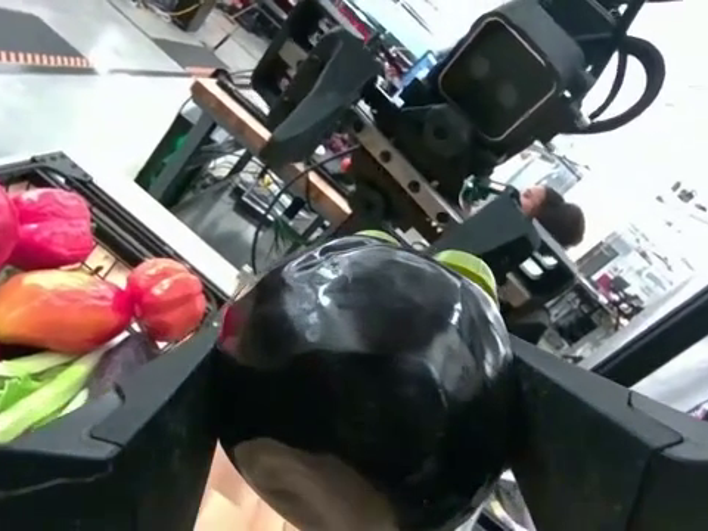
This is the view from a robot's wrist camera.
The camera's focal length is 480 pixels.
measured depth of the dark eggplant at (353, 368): 80mm
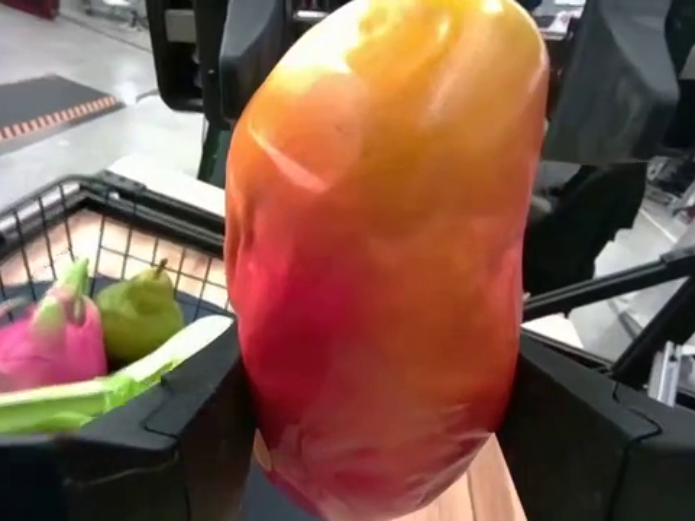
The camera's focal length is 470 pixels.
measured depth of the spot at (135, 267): 516mm
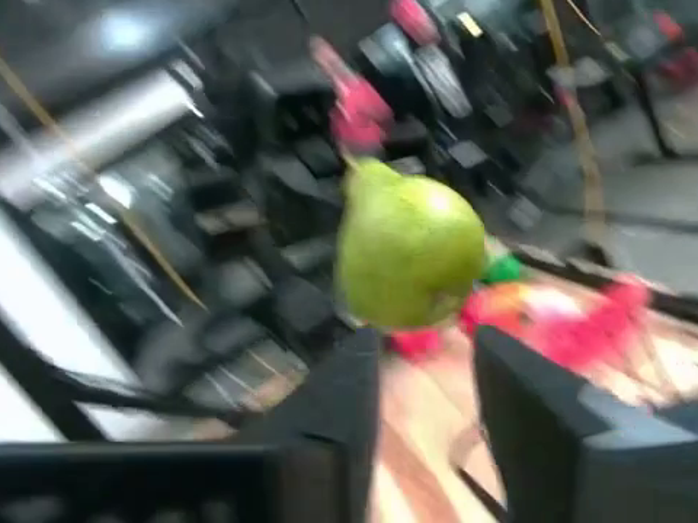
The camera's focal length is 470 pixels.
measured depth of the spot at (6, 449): 37mm
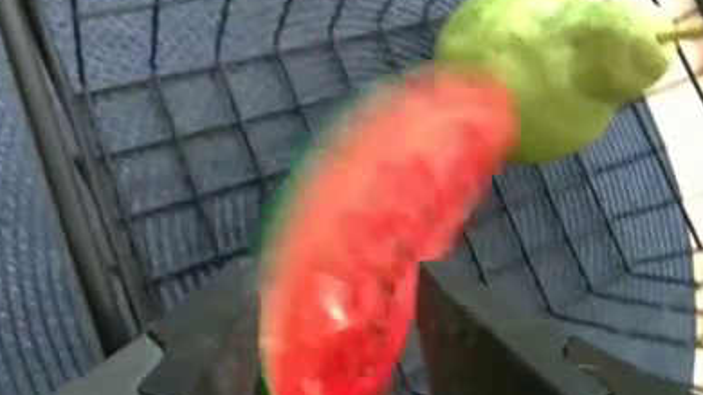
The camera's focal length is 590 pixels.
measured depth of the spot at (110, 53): 229mm
